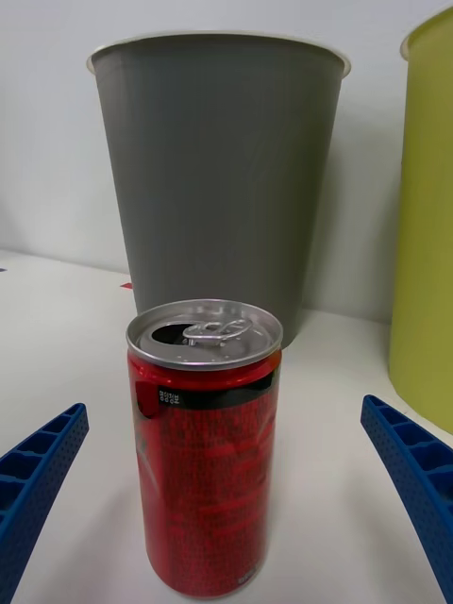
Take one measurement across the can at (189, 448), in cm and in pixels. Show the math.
Physical span ≈ 4.7 cm
Edge pixels: (137, 448), (272, 448)
Span in pixels = 272 − 137 = 135 px
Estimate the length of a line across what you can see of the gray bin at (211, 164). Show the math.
Physical span ≈ 16.4 cm
Edge pixels: (110, 157), (317, 197)
Span in pixels = √((317 − 110)² + (197 − 157)²) = 211 px
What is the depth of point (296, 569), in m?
0.152
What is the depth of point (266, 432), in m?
0.122
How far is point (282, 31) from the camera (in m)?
0.351
